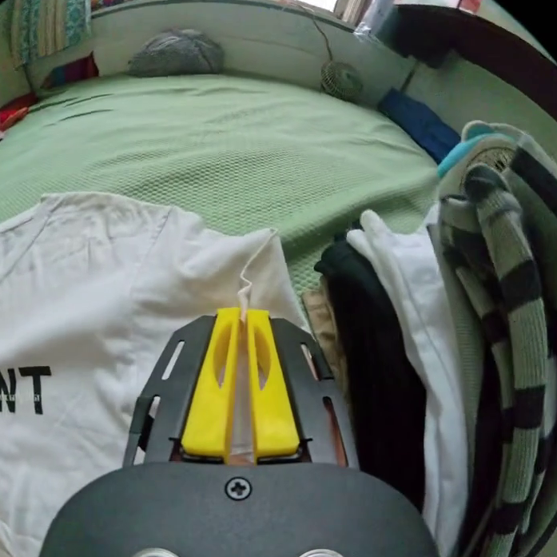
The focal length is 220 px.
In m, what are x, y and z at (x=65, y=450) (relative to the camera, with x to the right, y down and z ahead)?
(-0.155, 0.121, 0.081)

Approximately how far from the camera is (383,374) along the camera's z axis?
10.2 centimetres

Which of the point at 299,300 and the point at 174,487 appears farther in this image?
the point at 299,300

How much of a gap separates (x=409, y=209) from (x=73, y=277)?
1.510 ft

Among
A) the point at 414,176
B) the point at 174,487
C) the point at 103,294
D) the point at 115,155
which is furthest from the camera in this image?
the point at 414,176

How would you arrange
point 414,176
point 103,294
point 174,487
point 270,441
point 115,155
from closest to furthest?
point 174,487 < point 270,441 < point 103,294 < point 115,155 < point 414,176

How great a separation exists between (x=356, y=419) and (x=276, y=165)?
0.314 m

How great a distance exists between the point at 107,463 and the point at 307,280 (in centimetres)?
22.2

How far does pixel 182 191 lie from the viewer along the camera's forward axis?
0.238 meters

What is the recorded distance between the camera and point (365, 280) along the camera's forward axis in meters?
0.121

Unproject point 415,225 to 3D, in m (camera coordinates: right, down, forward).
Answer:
(0.215, -0.089, 0.322)

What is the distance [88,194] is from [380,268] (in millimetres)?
305

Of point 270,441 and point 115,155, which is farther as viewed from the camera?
point 115,155

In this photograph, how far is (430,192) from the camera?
429mm

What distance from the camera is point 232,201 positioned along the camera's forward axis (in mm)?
246

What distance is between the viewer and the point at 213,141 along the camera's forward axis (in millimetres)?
315

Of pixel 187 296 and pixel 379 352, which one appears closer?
pixel 379 352

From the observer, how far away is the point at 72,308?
0.127 meters

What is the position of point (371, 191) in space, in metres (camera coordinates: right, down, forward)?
(0.128, -0.122, 0.292)

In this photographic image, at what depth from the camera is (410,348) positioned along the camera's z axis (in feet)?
0.315

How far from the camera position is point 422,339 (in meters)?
0.091

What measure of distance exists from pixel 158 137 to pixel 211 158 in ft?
0.402

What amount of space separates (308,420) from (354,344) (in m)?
0.080
